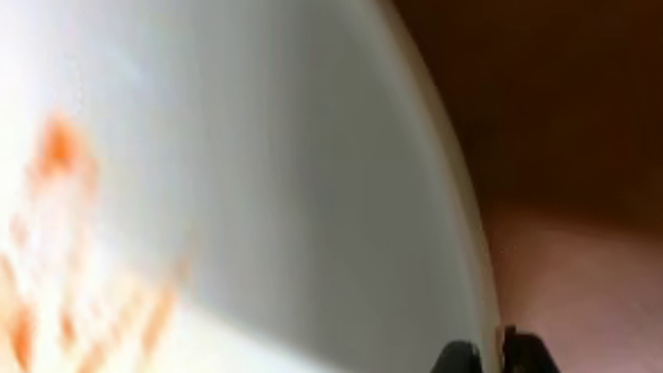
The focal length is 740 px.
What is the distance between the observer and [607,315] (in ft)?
0.42

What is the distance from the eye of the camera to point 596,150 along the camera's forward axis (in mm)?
123

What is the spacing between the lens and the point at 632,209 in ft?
0.40

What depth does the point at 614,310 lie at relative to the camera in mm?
127

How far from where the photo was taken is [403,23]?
0.13 meters

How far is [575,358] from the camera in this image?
131 mm

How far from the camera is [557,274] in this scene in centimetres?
12.9

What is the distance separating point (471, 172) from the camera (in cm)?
13.3

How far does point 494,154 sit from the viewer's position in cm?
13.0

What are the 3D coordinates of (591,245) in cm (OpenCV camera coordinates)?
(4.6, 1.1, 12.6)
